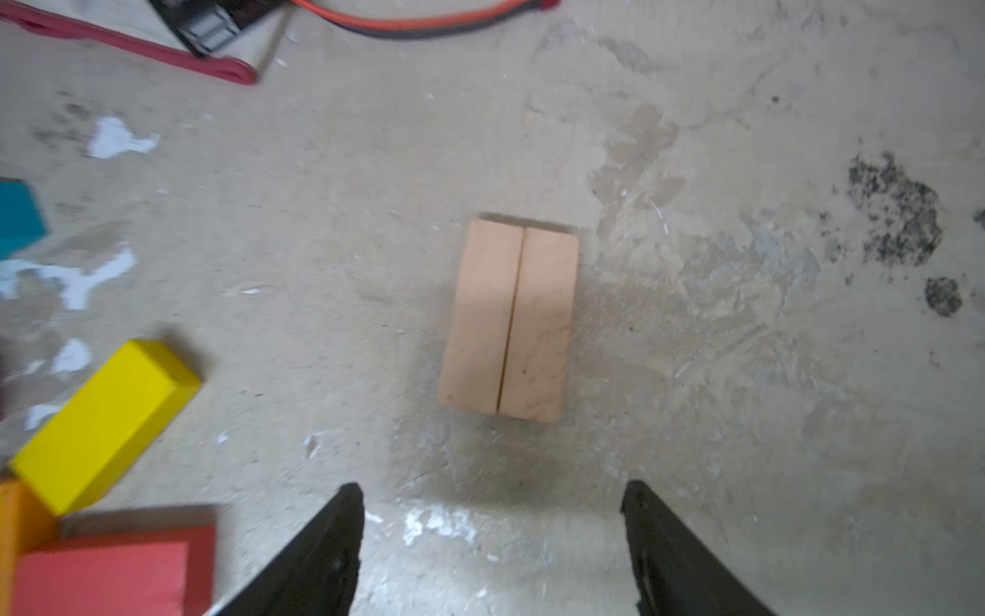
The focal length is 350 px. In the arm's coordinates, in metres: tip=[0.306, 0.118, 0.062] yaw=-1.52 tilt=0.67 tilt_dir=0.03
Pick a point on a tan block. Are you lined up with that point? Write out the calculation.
Tan block: pixel (531, 399)
Going straight down, the gripper lands at: (486, 459)
Offset right in the image ≈ 0.018 m
Offset up in the image ≈ 0.024 m
Image right, in the arm's axes = (cos(yaw), sin(yaw)) = (cos(-1.52), sin(-1.52)) = (0.051, -0.999)
Image up, in the arm's axes = (-sin(yaw), cos(yaw)) = (0.999, 0.051)
Move = offset right × image right + offset up × image up = 0.018 × (0.051, -0.999) + 0.024 × (0.999, 0.051) = (0.025, -0.017) m
Goal = tip + move = (0.306, 0.118) + (0.025, -0.017) = (0.331, 0.101) m
Distance to move = √(0.025² + (-0.017)²) = 0.030 m
Lined up (within 0.02 m)? 0.030 ≥ 0.02, so no
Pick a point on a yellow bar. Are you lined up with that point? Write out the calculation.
Yellow bar: pixel (83, 450)
Going straight down, the gripper lands at: (486, 459)
Offset right in the image ≈ -0.153 m
Offset up in the image ≈ 0.008 m
Image right, in the arm's axes = (cos(yaw), sin(yaw)) = (cos(-1.52), sin(-1.52)) = (0.051, -0.999)
Image up, in the arm's axes = (-sin(yaw), cos(yaw)) = (0.999, 0.051)
Move = offset right × image right + offset up × image up = -0.153 × (0.051, -0.999) + 0.008 × (0.999, 0.051) = (0.000, 0.153) m
Goal = tip + move = (0.306, 0.118) + (0.000, 0.153) = (0.306, 0.271) m
Distance to move = √(0.000² + 0.153²) = 0.153 m
Lined up (within 0.02 m)? 0.153 ≥ 0.02, so no
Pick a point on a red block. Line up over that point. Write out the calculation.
Red block: pixel (128, 574)
Going straight down, the gripper lands at: (486, 459)
Offset right in the image ≈ -0.131 m
Offset up in the image ≈ -0.032 m
Image right, in the arm's axes = (cos(yaw), sin(yaw)) = (cos(-1.52), sin(-1.52)) = (0.051, -0.999)
Image up, in the arm's axes = (-sin(yaw), cos(yaw)) = (0.999, 0.051)
Move = offset right × image right + offset up × image up = -0.131 × (0.051, -0.999) + (-0.032) × (0.999, 0.051) = (-0.039, 0.129) m
Goal = tip + move = (0.306, 0.118) + (-0.039, 0.129) = (0.267, 0.247) m
Distance to move = √((-0.039)² + 0.129²) = 0.135 m
Lined up before the move (within 0.02 m)? 0.135 ≥ 0.02, so no
